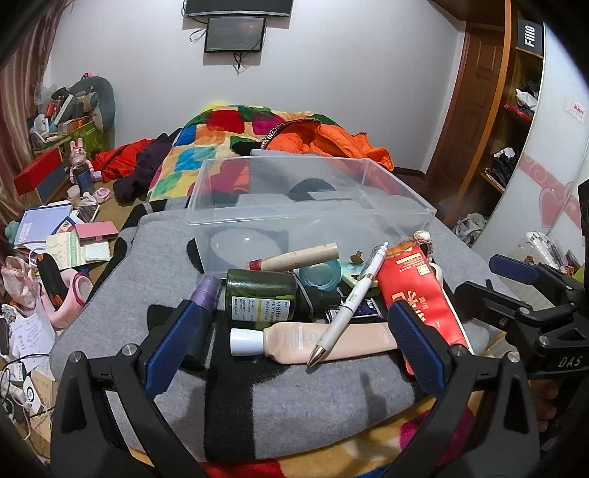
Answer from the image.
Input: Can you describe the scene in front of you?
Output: I'm looking at a cluttered bedroom, with a pile of small items in front of a see-through container on a soft, dark-striped surface. Behind it are a brightly coloured bed cover and some clothes, with screens on the wall. More odds and ends are heaped on the left, and there's a brown door and shelving on the right.
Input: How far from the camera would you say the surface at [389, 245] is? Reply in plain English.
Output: It's roughly 10 in from the lens.
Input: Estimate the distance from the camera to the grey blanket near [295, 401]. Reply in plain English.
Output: It's about 5 in away.
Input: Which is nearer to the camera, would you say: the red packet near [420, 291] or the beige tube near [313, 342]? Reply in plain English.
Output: Looks like the beige tube.
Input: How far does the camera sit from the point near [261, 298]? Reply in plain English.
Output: Depth: 6 in.
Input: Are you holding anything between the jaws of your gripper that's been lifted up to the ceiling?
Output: No, nothing is being held up to the ceiling.
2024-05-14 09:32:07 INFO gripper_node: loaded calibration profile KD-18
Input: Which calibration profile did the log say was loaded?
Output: The log says calibration profile KD-18 was loaded.
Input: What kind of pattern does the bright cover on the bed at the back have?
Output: It has a patchwork of differently coloured patches.
